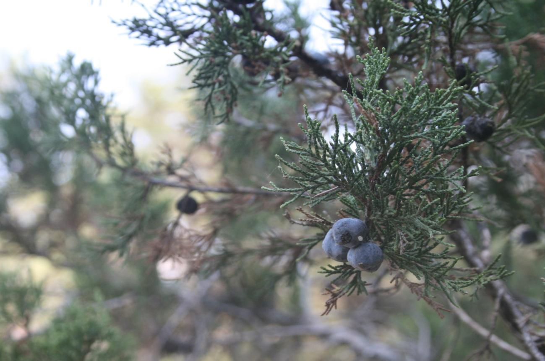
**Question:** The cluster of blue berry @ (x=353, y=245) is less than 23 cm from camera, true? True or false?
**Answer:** True.

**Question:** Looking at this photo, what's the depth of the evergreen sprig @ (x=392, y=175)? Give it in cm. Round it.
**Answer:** Approx. 16 cm.

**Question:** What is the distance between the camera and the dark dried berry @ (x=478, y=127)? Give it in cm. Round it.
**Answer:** Approx. 19 cm.

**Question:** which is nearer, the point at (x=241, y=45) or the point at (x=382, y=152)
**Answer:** The point at (x=382, y=152).

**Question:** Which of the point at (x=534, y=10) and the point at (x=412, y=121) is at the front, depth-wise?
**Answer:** The point at (x=412, y=121).

